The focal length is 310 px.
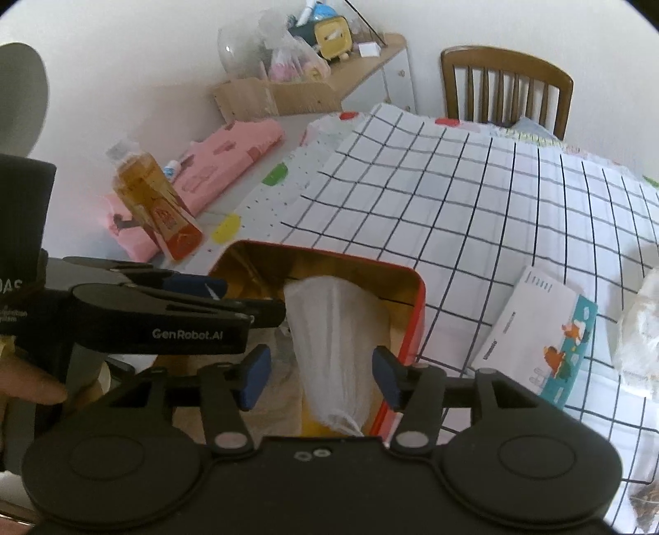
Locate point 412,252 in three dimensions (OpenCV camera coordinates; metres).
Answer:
(0.089, -0.030, 0.299)

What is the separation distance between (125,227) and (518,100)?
113.4 cm

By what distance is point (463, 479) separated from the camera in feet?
0.139

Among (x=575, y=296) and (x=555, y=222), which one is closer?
(x=575, y=296)

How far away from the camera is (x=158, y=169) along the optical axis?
1.046 ft

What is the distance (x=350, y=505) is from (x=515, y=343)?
0.682 ft

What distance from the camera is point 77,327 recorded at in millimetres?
95

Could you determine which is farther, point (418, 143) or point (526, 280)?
point (418, 143)

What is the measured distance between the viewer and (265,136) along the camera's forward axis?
0.491 metres

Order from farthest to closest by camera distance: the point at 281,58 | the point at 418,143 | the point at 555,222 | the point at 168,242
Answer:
the point at 281,58
the point at 418,143
the point at 168,242
the point at 555,222

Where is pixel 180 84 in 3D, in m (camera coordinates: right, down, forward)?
(-0.342, -0.470, 0.562)

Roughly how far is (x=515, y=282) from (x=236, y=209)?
14.53 inches

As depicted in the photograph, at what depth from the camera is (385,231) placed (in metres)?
0.324

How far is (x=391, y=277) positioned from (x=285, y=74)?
593 mm

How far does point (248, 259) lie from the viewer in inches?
11.64

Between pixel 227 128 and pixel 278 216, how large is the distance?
33.5 cm

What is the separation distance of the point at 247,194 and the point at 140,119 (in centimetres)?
37.4

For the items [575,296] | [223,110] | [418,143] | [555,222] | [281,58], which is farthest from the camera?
[223,110]

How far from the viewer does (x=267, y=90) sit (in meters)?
0.550

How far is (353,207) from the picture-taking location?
36.0 cm

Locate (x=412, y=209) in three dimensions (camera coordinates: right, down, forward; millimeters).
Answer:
(102, -83, 334)

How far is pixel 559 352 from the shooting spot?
0.581 feet
